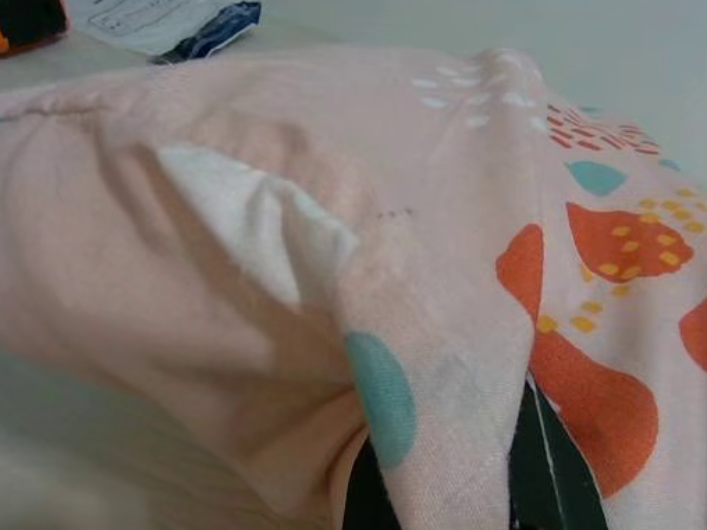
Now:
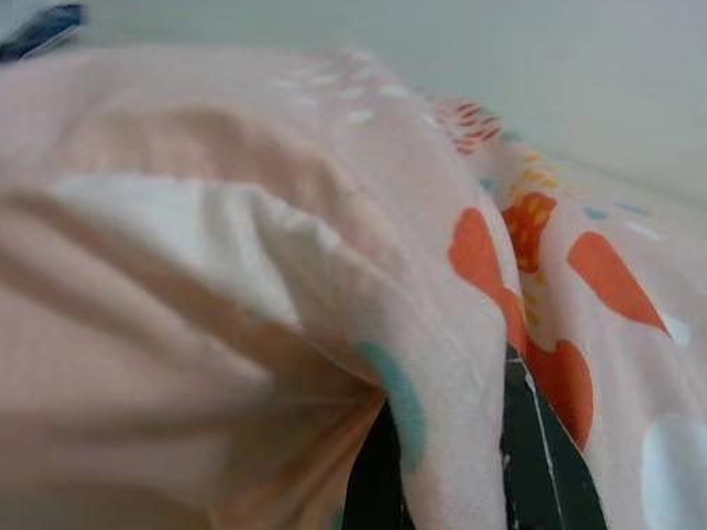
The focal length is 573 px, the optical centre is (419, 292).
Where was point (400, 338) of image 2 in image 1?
moved
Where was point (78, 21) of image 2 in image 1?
[258, 19]
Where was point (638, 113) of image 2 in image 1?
out of view
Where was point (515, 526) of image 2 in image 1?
on the gripper
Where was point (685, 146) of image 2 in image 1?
out of view
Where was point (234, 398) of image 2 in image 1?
moved
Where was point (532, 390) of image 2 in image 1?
on the gripper
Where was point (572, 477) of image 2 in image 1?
on the gripper
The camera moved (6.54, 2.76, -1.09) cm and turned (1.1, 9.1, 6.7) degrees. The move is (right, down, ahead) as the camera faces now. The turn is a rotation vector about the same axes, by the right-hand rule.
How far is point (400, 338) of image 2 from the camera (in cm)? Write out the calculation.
Same point in image 1: it moved, so can't triangulate
Depth by eye ≈ 6.4 cm
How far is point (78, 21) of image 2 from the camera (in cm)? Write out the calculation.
Same point in image 1: (258, 19)
Lens distortion: small
With the camera's turn undone = (258, 19) rotated by (-1.1, -9.1, -6.7) degrees = (124, 42)
Shift in x = 124 − 78 = 46 px
Pixels from centre = 124 − 419 = -295 px
Depth = (focal length × move right − pixels from centre × move ahead) / shift = (573 × 6.54 − (-295) × (-1.09)) / 46 = (3747.42 − 321.55) / 46 = 3425.87 / 46 = 74.5 cm
